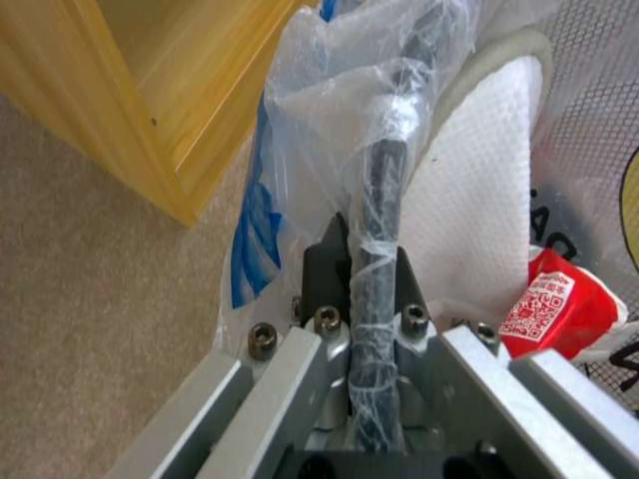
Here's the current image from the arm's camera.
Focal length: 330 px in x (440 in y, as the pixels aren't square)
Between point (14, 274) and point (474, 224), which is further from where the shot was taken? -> Point (14, 274).
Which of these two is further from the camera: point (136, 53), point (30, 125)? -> Point (30, 125).
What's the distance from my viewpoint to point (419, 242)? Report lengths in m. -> About 0.169 m.
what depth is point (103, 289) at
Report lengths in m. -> About 0.428 m.
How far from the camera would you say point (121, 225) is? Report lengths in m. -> About 0.461 m.
